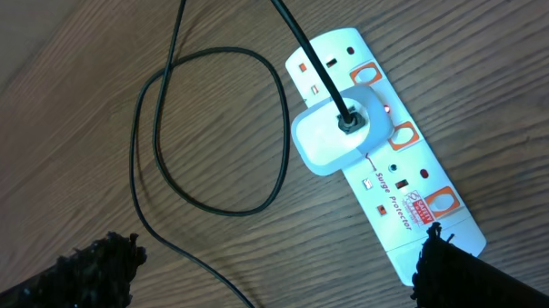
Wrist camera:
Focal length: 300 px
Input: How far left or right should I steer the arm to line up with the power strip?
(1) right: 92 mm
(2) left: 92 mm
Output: (1) right: 92 mm
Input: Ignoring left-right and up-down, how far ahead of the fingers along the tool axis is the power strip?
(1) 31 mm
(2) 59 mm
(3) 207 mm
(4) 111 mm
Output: (4) 111 mm
